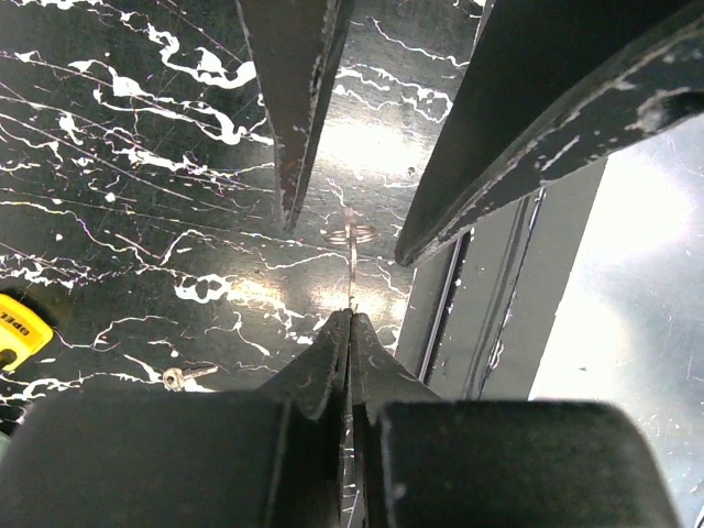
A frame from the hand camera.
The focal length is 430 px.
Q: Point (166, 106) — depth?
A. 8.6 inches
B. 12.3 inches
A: B.
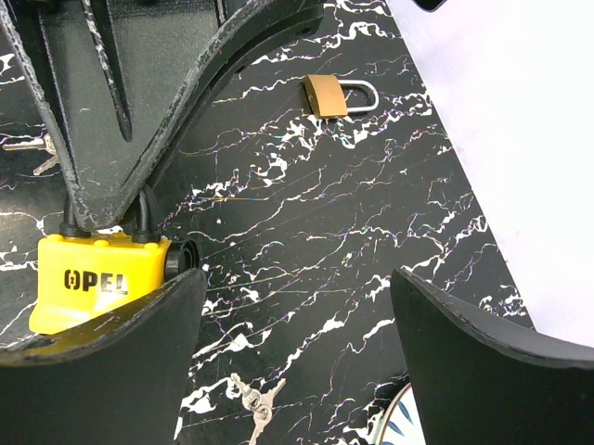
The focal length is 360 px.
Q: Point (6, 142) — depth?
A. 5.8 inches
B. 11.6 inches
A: B.
